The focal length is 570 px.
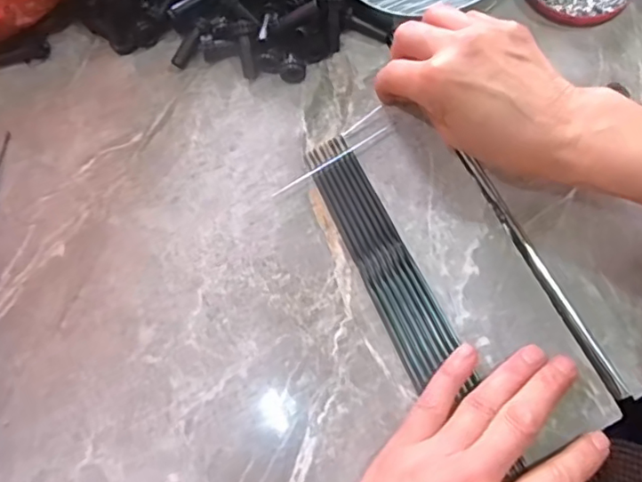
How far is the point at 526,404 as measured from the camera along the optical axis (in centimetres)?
30.2

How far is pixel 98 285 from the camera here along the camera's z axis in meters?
0.374

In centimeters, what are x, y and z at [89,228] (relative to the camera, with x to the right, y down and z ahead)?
(-14.5, -1.1, 38.1)

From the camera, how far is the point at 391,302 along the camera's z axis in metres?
0.349

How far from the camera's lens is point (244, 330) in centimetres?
35.7

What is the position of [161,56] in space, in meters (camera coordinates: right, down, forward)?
(-0.113, -0.134, 0.404)

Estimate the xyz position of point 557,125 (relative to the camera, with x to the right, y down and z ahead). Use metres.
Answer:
(0.125, -0.061, 0.286)

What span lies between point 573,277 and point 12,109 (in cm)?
39.0

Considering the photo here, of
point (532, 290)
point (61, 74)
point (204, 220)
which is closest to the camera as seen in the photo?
point (532, 290)

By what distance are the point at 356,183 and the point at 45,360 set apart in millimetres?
210

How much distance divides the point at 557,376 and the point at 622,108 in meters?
0.148

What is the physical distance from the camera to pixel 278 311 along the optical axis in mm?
357

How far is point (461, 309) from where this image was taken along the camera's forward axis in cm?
34.4

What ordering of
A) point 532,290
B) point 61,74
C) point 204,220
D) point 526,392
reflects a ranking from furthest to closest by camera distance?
point 61,74, point 204,220, point 532,290, point 526,392

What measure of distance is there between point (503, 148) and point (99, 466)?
283mm

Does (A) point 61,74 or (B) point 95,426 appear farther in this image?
(A) point 61,74

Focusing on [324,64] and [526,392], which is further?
[324,64]

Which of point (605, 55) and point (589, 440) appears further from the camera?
point (605, 55)

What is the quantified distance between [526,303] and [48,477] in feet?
0.933

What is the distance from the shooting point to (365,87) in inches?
14.94

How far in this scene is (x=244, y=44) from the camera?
38.0 cm

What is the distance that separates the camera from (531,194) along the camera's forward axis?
13.77 inches

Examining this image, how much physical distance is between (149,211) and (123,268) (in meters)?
0.038
